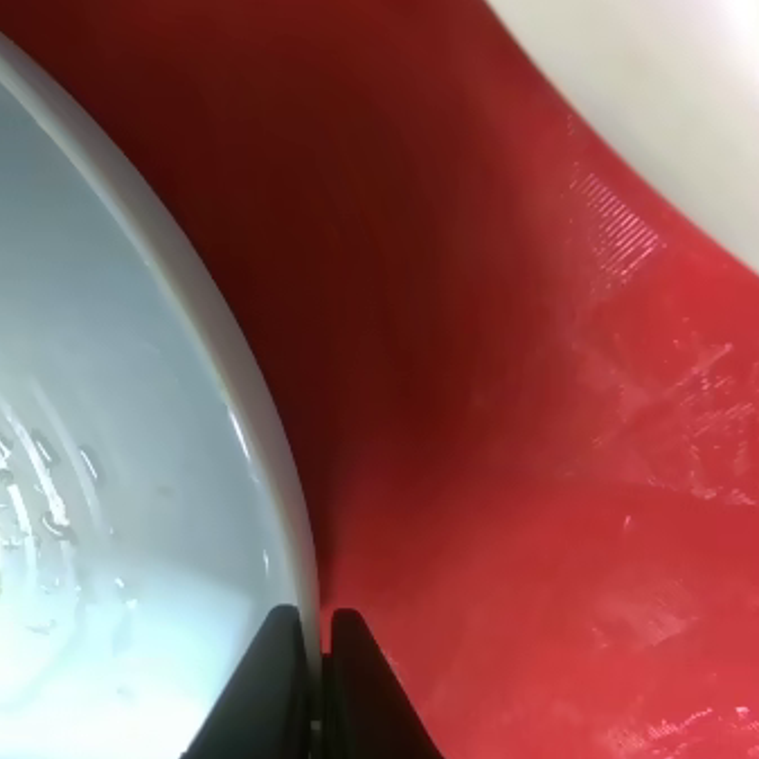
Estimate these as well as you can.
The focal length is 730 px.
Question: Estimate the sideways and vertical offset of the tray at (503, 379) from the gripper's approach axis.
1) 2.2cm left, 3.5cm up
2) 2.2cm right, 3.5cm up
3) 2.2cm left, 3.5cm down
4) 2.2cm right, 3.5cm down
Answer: 2

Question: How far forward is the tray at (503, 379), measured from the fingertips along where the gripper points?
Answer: 0.6cm

